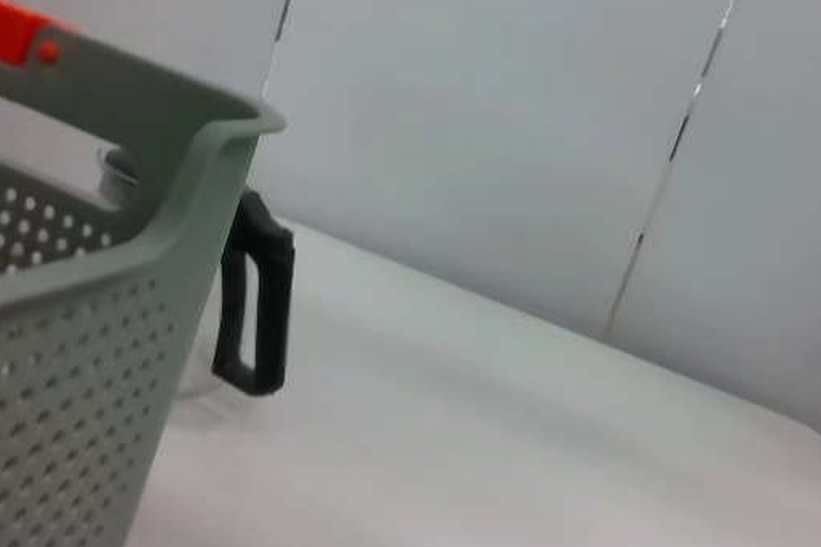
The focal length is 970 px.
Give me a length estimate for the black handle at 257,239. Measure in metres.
approx. 0.103 m

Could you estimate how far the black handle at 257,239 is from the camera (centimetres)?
approx. 51.0 cm

